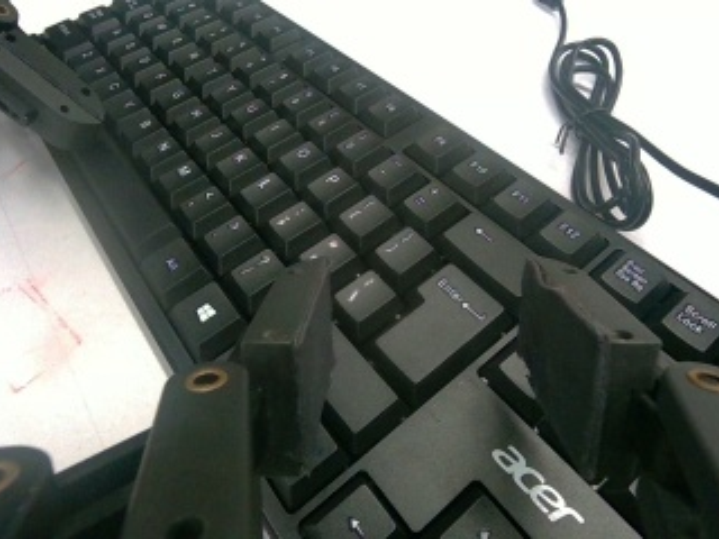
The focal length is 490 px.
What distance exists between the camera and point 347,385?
0.125 meters

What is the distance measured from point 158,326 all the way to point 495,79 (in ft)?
0.611

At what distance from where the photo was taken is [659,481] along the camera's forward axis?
0.217ft

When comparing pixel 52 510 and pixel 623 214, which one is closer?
pixel 52 510

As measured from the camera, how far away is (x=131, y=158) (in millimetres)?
196

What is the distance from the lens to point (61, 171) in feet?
0.654

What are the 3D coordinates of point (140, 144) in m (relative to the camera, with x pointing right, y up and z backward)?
(-0.085, 0.049, -0.195)

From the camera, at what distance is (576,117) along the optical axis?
7.64 inches

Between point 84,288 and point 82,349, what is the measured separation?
0.026 meters

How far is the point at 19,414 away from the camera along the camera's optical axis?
0.152m

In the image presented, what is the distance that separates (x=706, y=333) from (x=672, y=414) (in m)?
0.076

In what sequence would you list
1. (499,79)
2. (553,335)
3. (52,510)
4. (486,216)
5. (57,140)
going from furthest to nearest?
(499,79) > (57,140) > (486,216) > (553,335) > (52,510)

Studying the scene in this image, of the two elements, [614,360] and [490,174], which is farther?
[490,174]

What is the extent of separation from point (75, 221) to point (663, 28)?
0.299 m

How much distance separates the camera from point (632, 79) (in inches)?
8.82

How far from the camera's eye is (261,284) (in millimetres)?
147

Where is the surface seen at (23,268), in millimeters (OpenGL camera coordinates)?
(-126, 0, -189)

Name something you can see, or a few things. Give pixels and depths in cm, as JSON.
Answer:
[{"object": "Enter key", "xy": [448, 313], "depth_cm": 13.3}]
